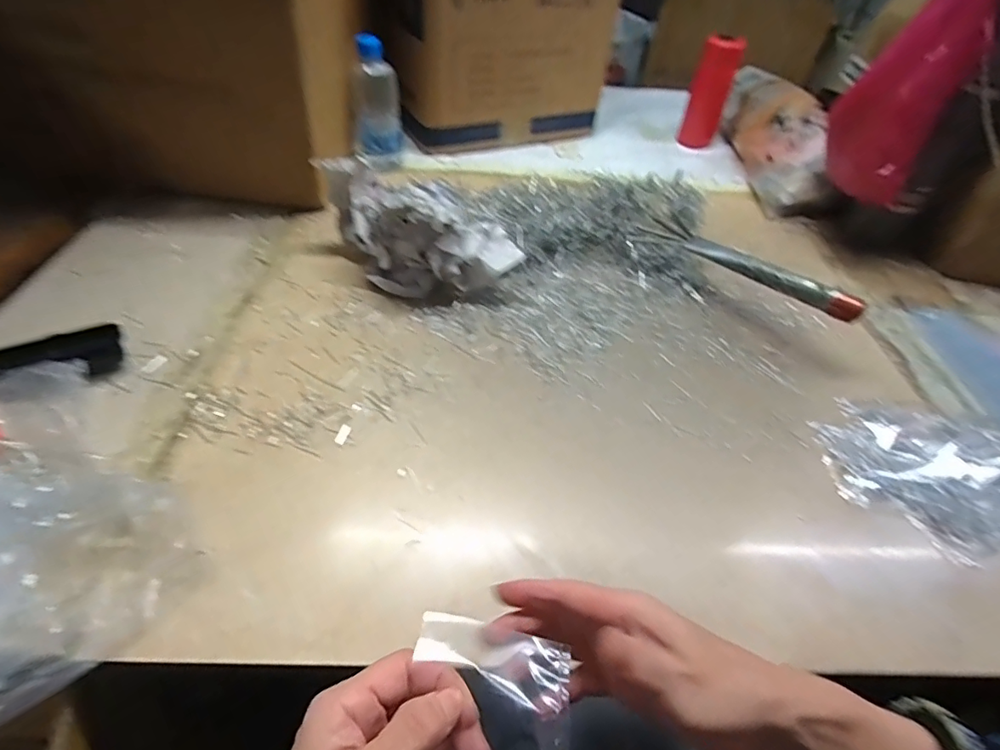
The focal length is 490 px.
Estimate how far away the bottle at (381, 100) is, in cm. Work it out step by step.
Edge pixels: (376, 35), (377, 168)
True size ≈ 20.8 cm
Apparent size = sqrt((377 - 376)^2 + (168 - 35)^2) = 133 px
Depth = focal length * true size / apparent size = 490 * 20.8 / 133 = 76.6 cm
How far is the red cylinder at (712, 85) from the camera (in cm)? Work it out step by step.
Edge pixels: (729, 36), (690, 148)
True size ≈ 22.0 cm
Apparent size = sqrt((729 - 690)^2 + (148 - 36)^2) = 119 px
Depth = focal length * true size / apparent size = 490 * 22.0 / 119 = 90.6 cm
